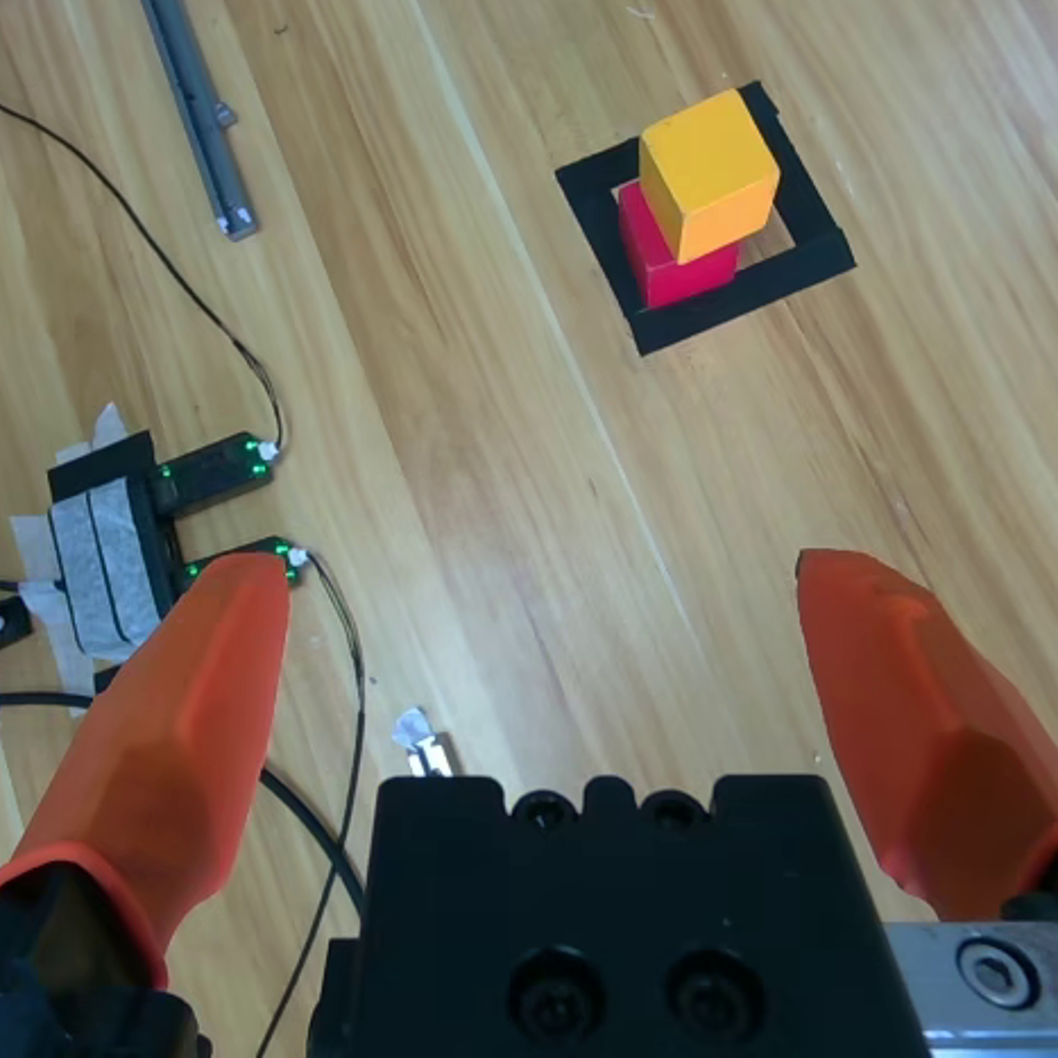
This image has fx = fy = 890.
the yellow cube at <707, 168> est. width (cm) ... 5
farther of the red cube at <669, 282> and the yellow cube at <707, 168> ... red cube
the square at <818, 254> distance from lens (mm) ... 394
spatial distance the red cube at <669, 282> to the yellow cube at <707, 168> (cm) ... 6
